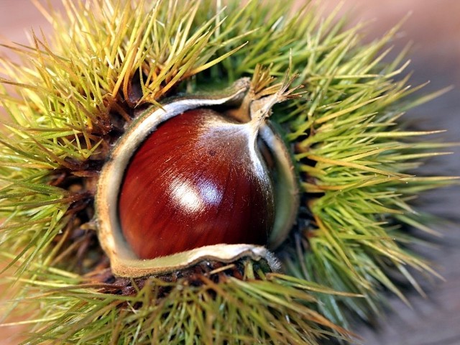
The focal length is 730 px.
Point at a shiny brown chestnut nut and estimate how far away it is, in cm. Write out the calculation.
Position in the image: (196, 186)
Endpoints: (98, 233), (284, 144)
Size in the image = √((284 - 98)² + (233 - 144)²) = 206 px
True size ≈ 3.6 cm
Distance from the camera = focal length × true size / size in the image = 730 × 3.6 / 206 = 12.8 cm
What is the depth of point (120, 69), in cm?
12.6
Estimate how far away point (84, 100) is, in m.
0.124
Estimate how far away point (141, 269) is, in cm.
12.8
